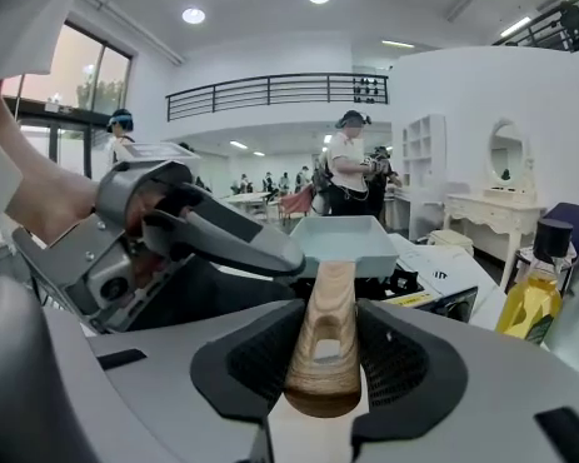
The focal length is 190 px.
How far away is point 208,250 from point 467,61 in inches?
126.84

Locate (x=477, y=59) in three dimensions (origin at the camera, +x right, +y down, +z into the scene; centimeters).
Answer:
(212.5, -201.8, 97.4)

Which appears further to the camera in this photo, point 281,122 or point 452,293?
point 281,122

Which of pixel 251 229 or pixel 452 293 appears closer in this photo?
pixel 251 229

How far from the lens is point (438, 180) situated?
7.117ft

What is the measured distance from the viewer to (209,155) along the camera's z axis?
22.350 ft

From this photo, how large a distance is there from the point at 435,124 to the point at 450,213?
57.05 inches

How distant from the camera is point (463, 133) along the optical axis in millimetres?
1596

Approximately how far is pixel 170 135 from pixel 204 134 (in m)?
1.102

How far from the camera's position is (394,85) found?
10.375ft

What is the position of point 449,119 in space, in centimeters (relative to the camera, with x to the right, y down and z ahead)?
(223.5, -158.1, 179.6)

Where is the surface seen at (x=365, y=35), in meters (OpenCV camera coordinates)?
(1.901, -5.526, 3.383)

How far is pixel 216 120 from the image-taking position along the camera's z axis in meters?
4.549

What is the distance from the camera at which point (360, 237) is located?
37.9cm

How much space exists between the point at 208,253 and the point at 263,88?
559.3 cm

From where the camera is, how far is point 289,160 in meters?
7.124

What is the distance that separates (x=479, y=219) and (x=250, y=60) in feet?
20.139

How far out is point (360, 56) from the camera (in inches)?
171.46

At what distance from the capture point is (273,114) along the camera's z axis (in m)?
4.292

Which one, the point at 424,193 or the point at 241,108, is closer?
the point at 424,193

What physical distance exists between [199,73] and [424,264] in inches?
267.96

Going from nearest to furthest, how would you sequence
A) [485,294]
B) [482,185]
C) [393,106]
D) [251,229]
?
[251,229] → [485,294] → [482,185] → [393,106]

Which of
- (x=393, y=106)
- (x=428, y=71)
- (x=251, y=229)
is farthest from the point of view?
(x=393, y=106)
